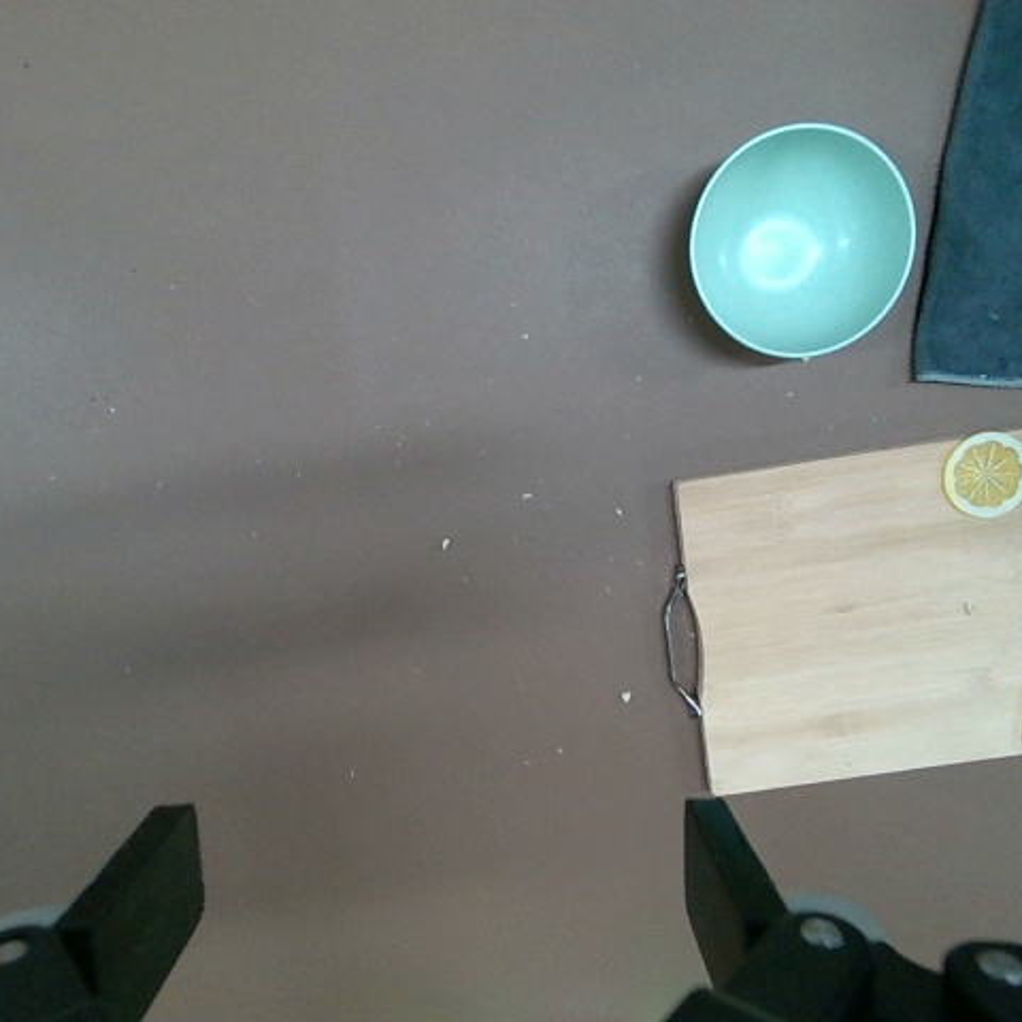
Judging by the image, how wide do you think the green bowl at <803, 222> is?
~132 mm.

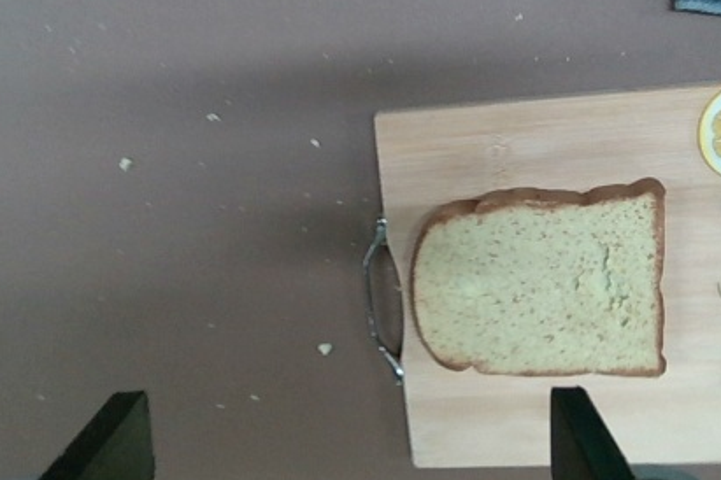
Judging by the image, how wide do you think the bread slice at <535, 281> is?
~145 mm.

